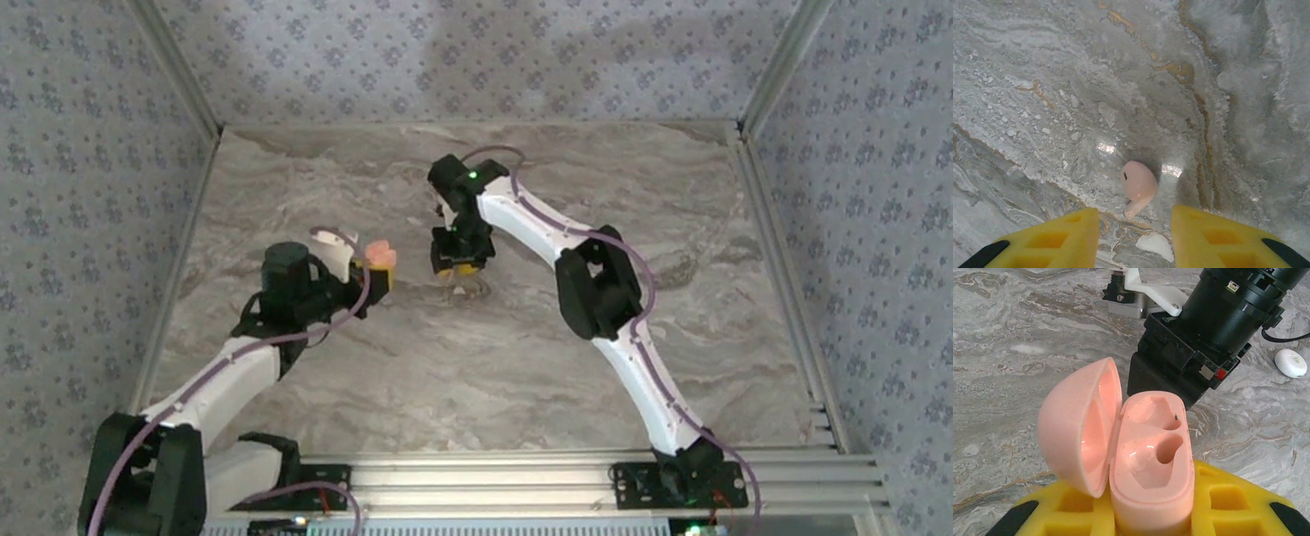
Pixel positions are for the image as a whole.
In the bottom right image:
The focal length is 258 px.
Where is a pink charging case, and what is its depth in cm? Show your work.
Position in the image: (1150, 477)
Edge pixels: (1058, 384), (1193, 502)
Size in pixels = √((1193 - 1058)² + (502 - 384)²) = 179 px
Physical size ≈ 4.4 cm
Distance from the camera = focal length · physical size / size in pixels = 258 · 4.4 / 179 = 6.3 cm
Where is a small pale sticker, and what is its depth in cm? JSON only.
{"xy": [1232, 285], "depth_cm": 16.5}
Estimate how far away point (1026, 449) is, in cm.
21.3
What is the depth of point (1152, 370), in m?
0.20
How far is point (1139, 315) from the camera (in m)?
0.22
